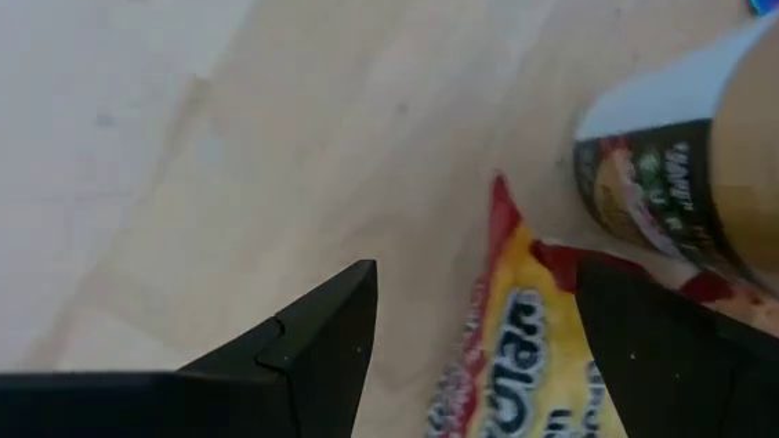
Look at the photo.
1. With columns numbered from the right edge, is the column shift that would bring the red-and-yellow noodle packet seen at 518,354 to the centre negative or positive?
Positive.
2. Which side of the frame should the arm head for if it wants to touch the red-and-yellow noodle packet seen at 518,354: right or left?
Right.
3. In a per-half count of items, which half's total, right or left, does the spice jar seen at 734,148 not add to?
Left.
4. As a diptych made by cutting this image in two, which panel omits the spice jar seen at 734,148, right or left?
Left.
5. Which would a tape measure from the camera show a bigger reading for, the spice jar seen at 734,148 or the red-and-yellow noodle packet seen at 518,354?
The red-and-yellow noodle packet.
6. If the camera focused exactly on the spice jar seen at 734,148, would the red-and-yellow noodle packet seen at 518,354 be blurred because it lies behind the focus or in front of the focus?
Behind the focus.
